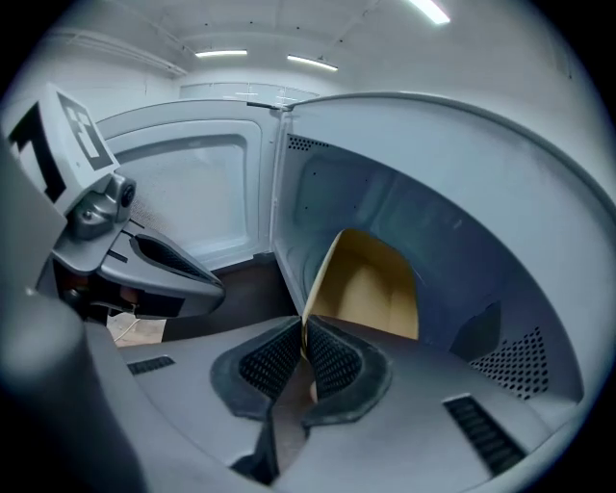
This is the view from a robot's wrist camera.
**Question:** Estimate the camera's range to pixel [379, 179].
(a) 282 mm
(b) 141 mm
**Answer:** (a)

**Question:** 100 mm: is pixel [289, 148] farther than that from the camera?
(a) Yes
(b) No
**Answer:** (a)

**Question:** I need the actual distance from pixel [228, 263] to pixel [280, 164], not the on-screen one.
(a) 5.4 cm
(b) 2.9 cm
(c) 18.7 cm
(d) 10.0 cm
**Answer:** (c)

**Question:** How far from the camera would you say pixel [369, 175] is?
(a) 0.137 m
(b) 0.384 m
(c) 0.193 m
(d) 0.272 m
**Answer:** (d)

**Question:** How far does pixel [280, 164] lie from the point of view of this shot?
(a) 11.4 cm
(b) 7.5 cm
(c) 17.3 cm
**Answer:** (c)

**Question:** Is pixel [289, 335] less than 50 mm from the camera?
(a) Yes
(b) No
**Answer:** (b)

